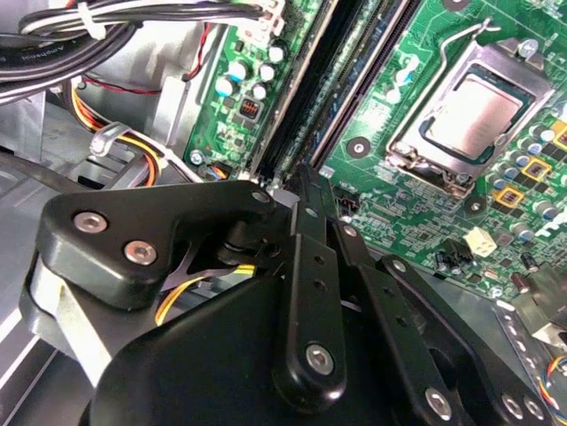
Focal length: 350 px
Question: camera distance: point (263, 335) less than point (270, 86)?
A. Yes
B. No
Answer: A

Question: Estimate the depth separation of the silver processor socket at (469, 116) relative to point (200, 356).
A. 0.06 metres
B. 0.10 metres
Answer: B

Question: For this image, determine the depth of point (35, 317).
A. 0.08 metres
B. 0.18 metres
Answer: A

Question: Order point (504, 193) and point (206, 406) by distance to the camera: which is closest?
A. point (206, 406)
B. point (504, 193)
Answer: A

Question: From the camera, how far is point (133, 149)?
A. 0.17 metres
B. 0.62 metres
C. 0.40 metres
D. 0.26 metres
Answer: A

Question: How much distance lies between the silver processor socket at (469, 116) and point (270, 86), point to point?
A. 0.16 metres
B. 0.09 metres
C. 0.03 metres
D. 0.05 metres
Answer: B

